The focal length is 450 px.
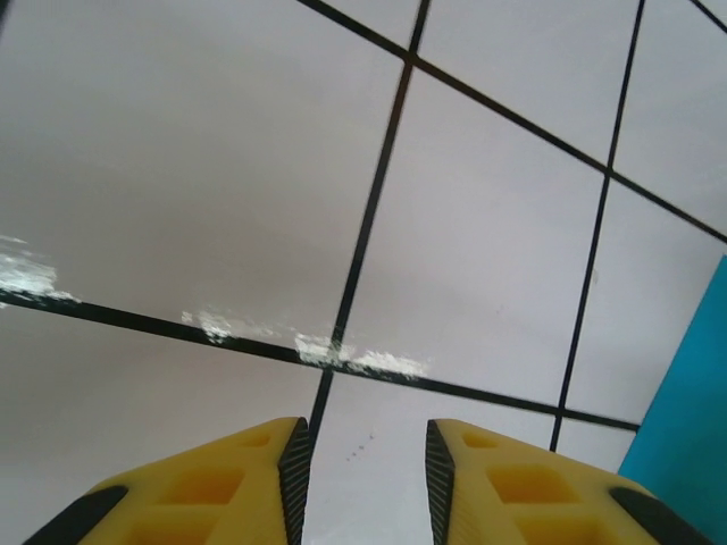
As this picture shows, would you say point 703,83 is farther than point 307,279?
Yes

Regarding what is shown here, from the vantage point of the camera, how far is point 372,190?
13.8cm

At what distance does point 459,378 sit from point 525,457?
81 mm

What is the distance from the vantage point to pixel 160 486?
6.5cm

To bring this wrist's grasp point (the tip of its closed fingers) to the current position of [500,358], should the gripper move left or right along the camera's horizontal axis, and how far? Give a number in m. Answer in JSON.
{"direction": "right", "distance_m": 0.048}

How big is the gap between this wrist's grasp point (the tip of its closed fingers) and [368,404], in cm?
4.5

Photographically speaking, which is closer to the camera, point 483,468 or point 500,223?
point 483,468

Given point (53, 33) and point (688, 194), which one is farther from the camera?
point (688, 194)

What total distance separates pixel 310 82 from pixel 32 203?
0.254 feet

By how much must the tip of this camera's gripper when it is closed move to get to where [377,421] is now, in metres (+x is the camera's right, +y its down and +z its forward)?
(0.004, 0.011, 0.046)

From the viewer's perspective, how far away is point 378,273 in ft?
0.458

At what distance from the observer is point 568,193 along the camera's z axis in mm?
175

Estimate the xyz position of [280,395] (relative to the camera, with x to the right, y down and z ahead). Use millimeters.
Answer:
(-23, 34, 126)

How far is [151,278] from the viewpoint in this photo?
11.2cm

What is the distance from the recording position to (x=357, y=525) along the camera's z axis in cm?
13.7

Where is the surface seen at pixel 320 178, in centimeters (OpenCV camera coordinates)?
(-1.2, -2.8, 13.1)

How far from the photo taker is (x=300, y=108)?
5.05 inches

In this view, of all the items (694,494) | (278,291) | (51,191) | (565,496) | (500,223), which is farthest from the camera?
(694,494)

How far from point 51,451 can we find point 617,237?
0.677 feet

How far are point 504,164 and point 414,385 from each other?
85 mm

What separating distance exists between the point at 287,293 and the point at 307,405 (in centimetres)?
3.3

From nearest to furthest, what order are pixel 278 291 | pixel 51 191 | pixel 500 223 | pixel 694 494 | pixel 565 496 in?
pixel 565 496, pixel 51 191, pixel 278 291, pixel 500 223, pixel 694 494

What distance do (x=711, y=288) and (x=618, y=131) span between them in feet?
0.317

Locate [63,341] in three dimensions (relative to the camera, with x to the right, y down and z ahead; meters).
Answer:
(-0.070, 0.015, 0.104)

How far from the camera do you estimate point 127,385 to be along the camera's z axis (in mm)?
110

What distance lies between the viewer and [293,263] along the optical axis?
12.8 centimetres

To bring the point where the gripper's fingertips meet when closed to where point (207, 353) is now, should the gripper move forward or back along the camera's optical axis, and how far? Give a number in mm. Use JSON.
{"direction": "forward", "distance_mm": 24}
